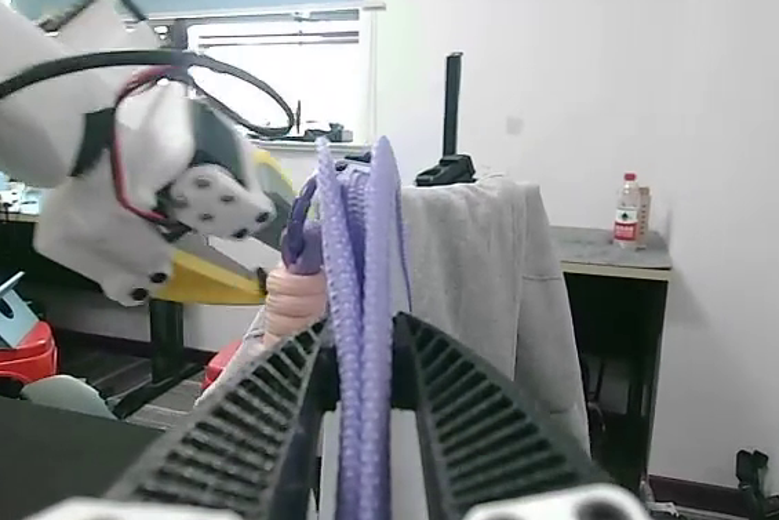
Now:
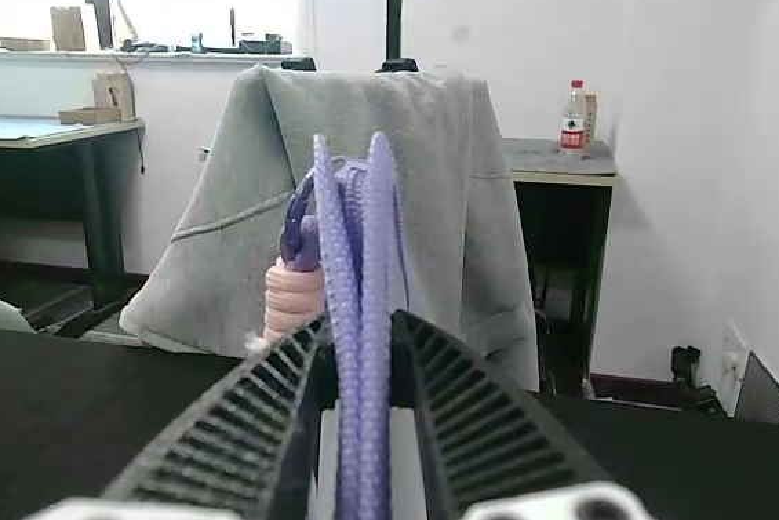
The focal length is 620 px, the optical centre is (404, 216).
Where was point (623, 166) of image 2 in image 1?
[679, 260]
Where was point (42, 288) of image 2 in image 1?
[106, 360]
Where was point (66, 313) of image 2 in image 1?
[127, 385]
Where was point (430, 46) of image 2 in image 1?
[485, 139]
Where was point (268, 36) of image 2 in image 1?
[331, 125]
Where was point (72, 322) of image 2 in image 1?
[132, 394]
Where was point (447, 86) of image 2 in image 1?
[501, 195]
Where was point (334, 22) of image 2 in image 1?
[393, 113]
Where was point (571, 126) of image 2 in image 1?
[624, 218]
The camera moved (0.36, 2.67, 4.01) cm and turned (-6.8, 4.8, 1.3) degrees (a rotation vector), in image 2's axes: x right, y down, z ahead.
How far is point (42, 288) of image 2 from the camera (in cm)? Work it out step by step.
Match in image 1: (106, 360)
Lens distortion: small
Corrected for the turn = (106, 360) rotated by (6.8, -4.8, -1.3) degrees = (49, 296)
Parallax in y = 296 - 288 = 8 px, too small to triangulate
Depth ≈ 219.7 cm
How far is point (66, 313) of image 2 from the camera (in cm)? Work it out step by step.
Match in image 1: (127, 385)
Lens distortion: small
Corrected for the turn = (127, 385) rotated by (6.8, -4.8, -1.3) degrees = (74, 320)
Parallax in x = 74 - 66 = 8 px, too small to triangulate
Depth ≈ 200.0 cm
